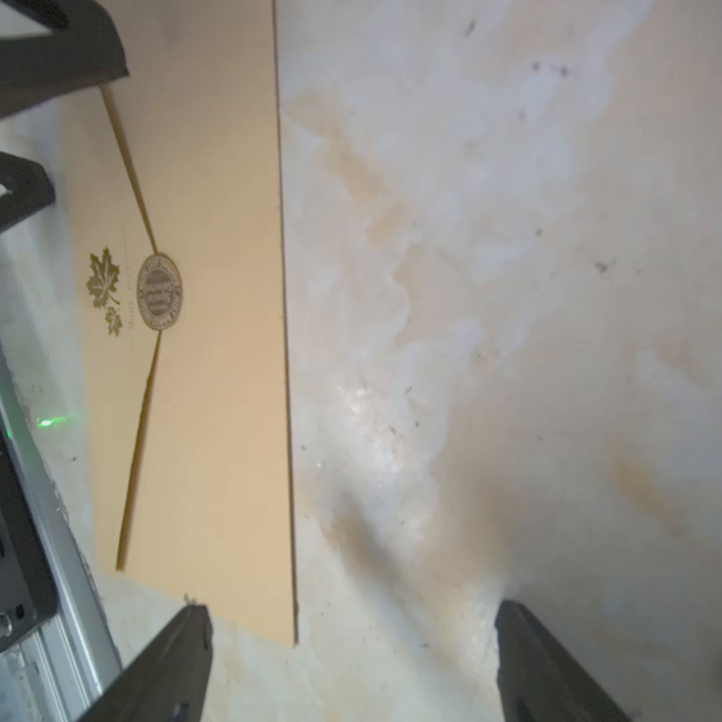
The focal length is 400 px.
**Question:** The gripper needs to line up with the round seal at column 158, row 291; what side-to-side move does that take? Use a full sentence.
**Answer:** For the fingers to line up with the round seal at column 158, row 291, the hand should shift 7.2 cm left.

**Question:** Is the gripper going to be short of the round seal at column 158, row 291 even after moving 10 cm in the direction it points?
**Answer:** Nope

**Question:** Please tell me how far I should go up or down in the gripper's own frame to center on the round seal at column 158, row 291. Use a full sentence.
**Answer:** Measured in the wrist cam image, the round seal at column 158, row 291's vertical distance from the end effector's aim line is 5.0 cm up.

